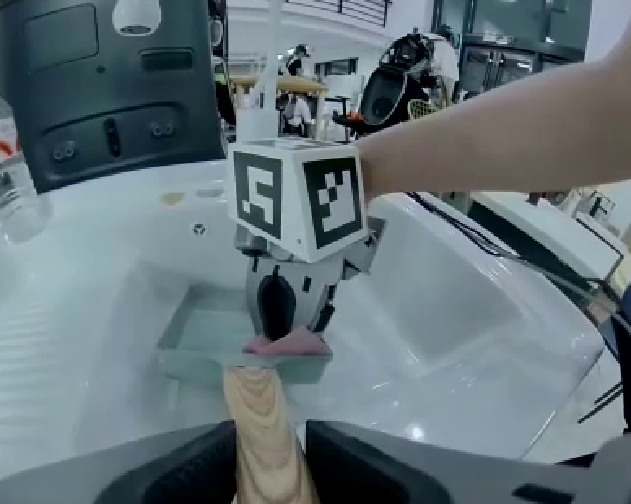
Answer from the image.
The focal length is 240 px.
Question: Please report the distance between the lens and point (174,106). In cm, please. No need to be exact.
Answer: 51

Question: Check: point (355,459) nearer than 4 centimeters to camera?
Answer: Nope.

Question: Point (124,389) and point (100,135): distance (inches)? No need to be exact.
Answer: 23

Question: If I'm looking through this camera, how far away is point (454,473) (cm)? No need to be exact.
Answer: 5

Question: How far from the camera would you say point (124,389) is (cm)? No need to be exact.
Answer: 14

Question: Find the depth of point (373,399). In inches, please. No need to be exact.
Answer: 10

